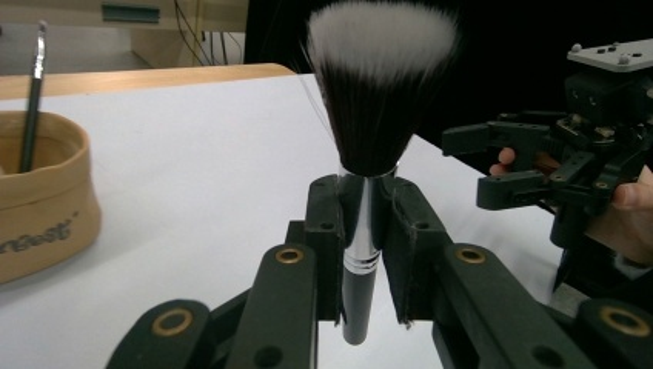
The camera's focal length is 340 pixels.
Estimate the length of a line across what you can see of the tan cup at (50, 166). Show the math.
Actual span ≈ 9.5 cm
Edge pixels: (50, 113), (50, 265)
Apparent span = 265 - 113 = 152 px
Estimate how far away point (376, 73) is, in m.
0.066
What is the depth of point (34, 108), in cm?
20.3
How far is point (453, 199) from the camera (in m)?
0.435
